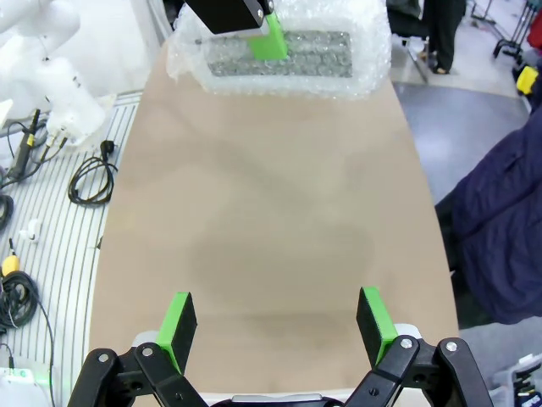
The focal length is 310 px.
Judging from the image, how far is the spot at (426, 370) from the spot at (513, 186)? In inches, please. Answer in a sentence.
The actual distance between the spot at (426, 370) and the spot at (513, 186) is close to 21.6 in.
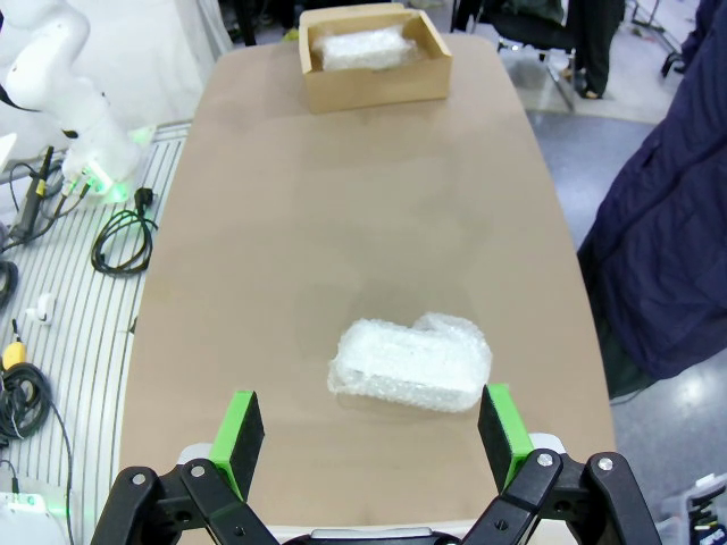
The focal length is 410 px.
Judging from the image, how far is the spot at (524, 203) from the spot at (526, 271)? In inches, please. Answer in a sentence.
The actual distance between the spot at (524, 203) and the spot at (526, 271) is close to 4.4 in.
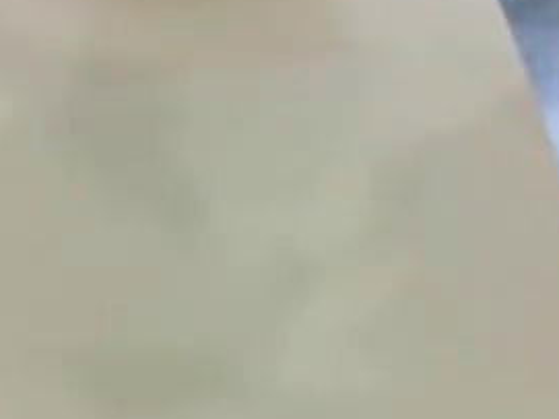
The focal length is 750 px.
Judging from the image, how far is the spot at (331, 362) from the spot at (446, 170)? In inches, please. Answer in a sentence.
The actual distance between the spot at (331, 362) and the spot at (446, 170) is close to 7.2 in.
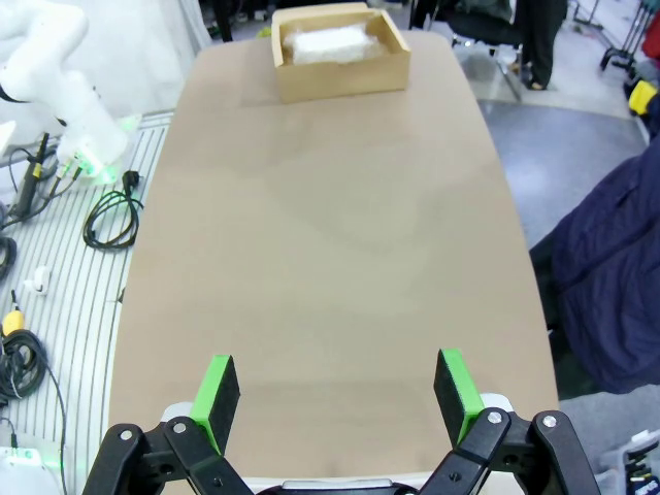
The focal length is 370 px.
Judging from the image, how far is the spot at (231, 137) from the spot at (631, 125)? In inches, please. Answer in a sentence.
The actual distance between the spot at (231, 137) and the spot at (631, 125) is close to 107.0 in.
